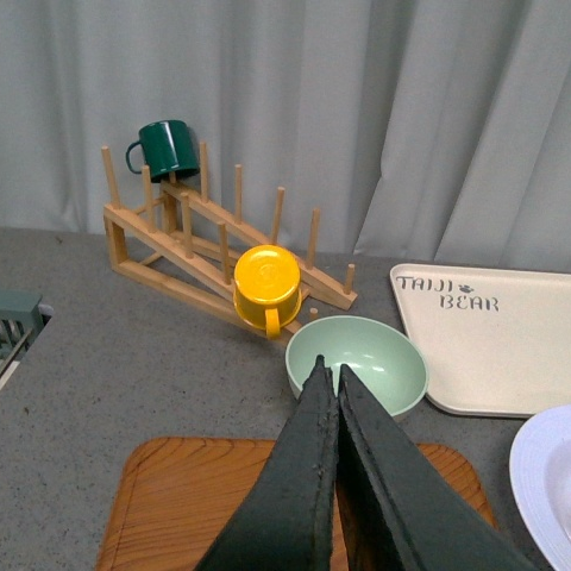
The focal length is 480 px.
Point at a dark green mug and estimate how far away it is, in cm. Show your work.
Pixel: (164, 139)
Edges: (155, 123), (164, 175)
Apparent span = √((164 - 155)² + (175 - 123)²) = 53 px
Actual span ≈ 6.9 cm
Distance = focal length · actual span / apparent span = 480 · 6.9 / 53 = 62.5 cm
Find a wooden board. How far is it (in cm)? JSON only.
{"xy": [182, 487], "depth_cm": 38.5}
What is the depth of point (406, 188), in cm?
66.6
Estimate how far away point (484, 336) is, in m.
0.598
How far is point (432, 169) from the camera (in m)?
0.667
